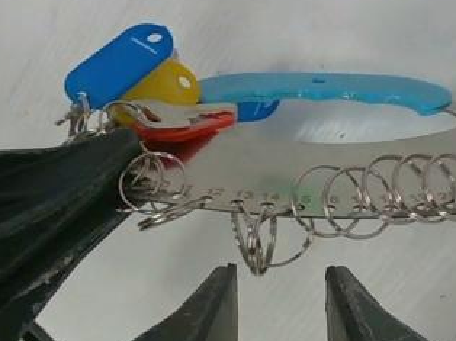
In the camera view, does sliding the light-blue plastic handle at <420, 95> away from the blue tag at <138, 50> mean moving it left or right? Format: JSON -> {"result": "right"}
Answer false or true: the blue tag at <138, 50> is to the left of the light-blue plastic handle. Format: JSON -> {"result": "true"}
